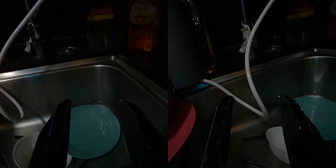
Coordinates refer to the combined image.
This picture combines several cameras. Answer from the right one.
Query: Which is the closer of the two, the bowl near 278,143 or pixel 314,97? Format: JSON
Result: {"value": "bowl near 278,143"}
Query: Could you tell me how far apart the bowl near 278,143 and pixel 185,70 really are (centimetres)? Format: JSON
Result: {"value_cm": 31.1}
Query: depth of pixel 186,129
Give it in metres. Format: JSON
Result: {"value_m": 0.202}
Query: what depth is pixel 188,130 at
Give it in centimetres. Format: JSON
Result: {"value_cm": 19.8}
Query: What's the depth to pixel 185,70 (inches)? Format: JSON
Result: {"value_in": 14.0}
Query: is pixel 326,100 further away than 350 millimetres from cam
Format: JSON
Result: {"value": true}
